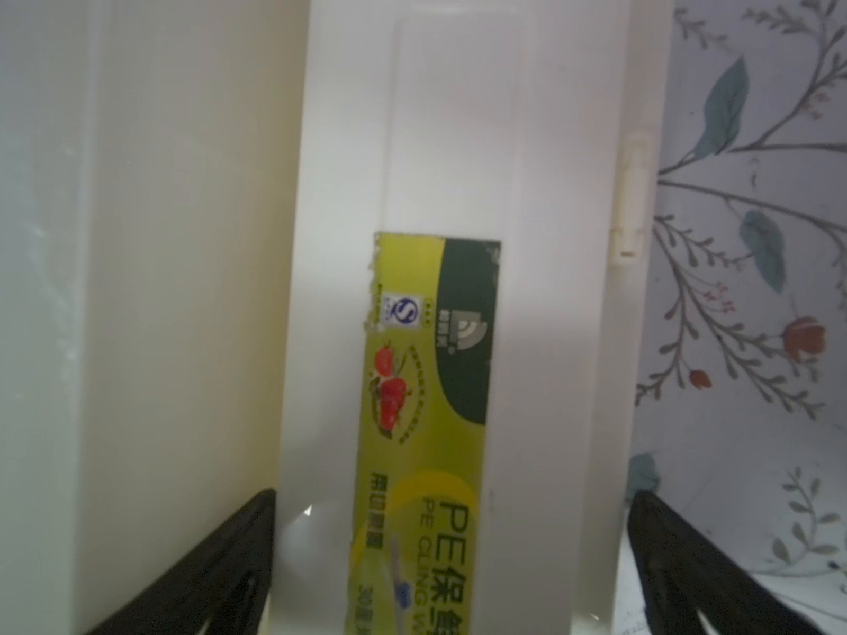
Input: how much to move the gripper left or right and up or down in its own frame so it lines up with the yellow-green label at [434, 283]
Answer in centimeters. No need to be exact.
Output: left by 1 cm, then up by 6 cm
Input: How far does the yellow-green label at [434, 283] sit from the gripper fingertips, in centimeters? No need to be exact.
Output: ~6 cm
